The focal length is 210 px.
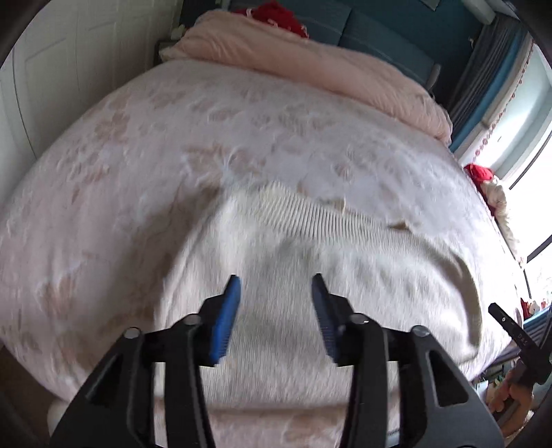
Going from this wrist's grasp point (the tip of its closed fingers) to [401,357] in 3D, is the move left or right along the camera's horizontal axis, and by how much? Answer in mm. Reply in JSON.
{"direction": "right", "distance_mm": 48}

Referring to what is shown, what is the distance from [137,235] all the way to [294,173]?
0.820 ft

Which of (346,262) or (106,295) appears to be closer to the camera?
(106,295)

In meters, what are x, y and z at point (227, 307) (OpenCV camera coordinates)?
(-0.021, 0.036, 0.090)

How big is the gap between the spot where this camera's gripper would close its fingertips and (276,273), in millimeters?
101

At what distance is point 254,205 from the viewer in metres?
0.277

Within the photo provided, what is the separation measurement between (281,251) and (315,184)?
0.146m

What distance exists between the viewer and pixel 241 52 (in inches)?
24.90

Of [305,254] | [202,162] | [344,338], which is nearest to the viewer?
[344,338]

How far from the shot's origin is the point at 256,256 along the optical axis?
236mm

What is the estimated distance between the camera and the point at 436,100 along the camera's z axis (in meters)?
1.418

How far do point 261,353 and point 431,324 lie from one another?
0.262 meters

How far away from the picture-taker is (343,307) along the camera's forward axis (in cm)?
8.4

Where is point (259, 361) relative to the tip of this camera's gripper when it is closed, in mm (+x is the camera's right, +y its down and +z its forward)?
(-14, 91, 41)

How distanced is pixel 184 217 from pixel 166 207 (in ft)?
0.095

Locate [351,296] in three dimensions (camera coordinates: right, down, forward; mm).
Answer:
(92, 84, 235)

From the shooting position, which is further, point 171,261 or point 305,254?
point 305,254

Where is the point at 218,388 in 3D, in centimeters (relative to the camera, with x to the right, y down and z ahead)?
(-5.1, 14.8, 14.9)

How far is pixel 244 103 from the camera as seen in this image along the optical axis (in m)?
0.458

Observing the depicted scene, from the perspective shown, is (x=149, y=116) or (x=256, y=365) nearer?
(x=256, y=365)

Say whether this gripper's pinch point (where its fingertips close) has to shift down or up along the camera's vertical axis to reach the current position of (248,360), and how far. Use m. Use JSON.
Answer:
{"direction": "down", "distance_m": 0.090}

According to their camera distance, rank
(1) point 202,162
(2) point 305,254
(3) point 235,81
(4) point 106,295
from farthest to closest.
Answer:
(3) point 235,81
(1) point 202,162
(2) point 305,254
(4) point 106,295

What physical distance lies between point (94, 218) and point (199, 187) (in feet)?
0.506

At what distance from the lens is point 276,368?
0.171 meters

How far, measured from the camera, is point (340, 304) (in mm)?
87

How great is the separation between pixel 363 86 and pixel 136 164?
3.197ft

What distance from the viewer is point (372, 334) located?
0.209 ft
